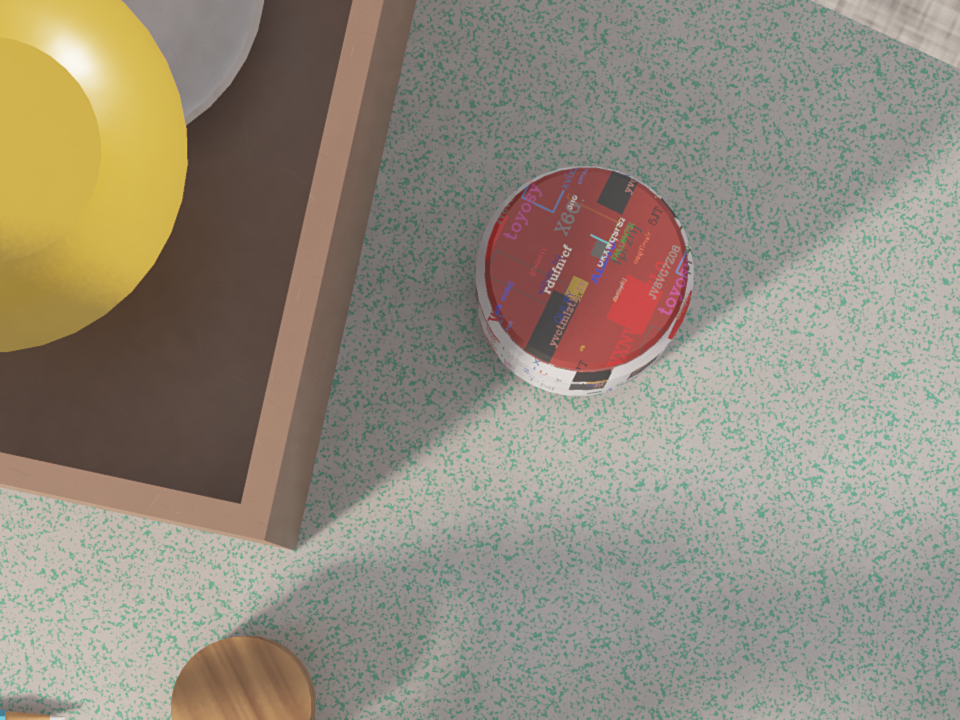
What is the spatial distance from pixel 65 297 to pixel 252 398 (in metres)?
0.136

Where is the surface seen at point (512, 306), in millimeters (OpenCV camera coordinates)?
(12, -20, 1069)

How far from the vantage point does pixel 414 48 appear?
3.849ft

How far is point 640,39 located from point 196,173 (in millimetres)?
190

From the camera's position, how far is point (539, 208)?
3.517 ft

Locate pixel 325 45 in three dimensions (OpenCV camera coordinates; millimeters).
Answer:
(-63, -129, 1170)

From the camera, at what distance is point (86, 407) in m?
1.157

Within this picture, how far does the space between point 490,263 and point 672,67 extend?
0.499 feet

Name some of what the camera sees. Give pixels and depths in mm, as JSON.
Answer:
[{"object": "jar", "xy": [582, 280], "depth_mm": 1070}]

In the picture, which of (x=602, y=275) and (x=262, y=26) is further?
(x=262, y=26)

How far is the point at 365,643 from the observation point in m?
1.152

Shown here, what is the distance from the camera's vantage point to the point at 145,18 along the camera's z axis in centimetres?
116.7

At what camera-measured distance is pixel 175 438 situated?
115.6 centimetres

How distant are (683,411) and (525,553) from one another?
86mm

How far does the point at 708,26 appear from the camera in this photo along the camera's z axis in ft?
3.852

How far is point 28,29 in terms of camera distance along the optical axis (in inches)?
40.84

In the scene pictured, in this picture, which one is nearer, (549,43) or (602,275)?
(602,275)
